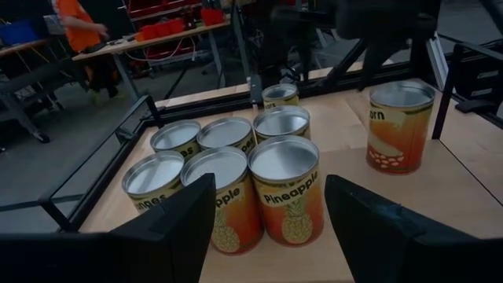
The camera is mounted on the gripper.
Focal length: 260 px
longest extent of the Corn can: 12 centimeters
